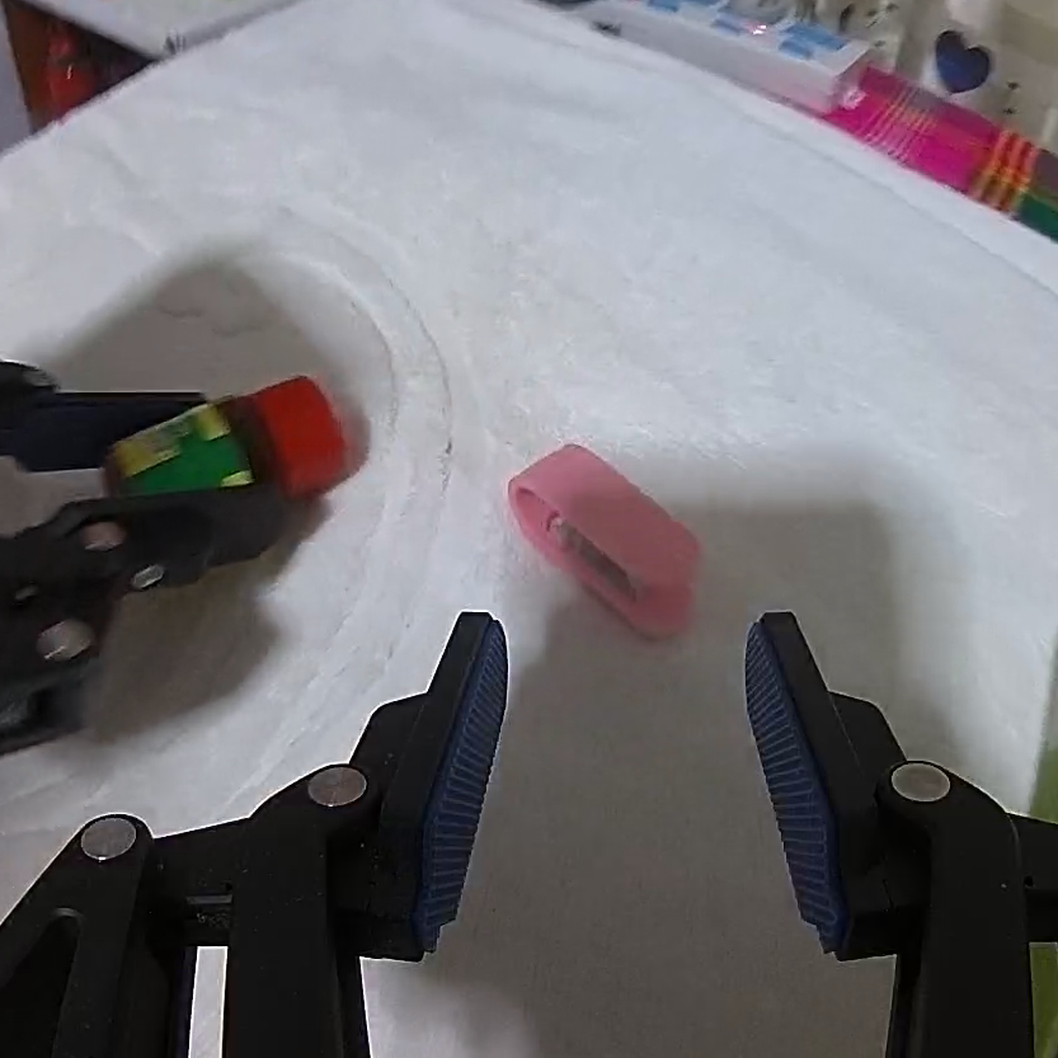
Operator: Tell me how wide the pink clip is. Reply in plain English.
Robot: To fit around the pink clip, the fingers should spread 2.7 cm.
Operator: What would a ruler say the pink clip is, lengthwise? Reply in plain English.
Robot: End to end, the pink clip spans about 5.0 cm.
